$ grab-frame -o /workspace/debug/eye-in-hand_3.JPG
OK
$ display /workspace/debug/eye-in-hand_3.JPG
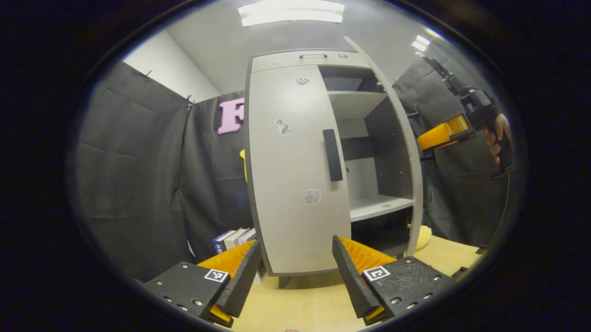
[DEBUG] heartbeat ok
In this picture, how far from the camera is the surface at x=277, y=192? 15.4 in
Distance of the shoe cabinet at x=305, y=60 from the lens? 17.4 in
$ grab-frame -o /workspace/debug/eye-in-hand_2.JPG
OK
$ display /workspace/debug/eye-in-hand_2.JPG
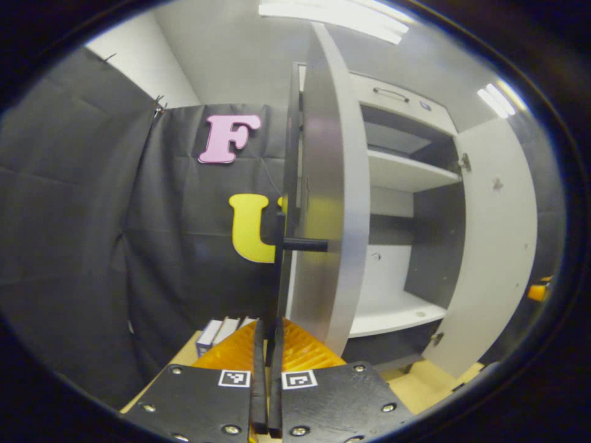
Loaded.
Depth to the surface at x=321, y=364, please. 2.8 in
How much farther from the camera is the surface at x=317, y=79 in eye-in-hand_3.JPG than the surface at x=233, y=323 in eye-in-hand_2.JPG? 5.9 in
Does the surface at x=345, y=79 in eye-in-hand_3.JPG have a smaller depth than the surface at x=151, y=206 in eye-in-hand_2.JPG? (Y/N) N
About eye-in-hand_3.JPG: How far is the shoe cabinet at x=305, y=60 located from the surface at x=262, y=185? 22.3 in
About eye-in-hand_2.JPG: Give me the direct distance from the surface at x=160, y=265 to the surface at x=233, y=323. 10.3 in
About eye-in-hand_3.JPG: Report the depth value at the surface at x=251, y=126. 16.4 in
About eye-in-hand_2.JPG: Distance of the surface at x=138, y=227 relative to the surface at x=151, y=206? 2.7 in
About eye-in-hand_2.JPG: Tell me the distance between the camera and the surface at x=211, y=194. 17.0 in
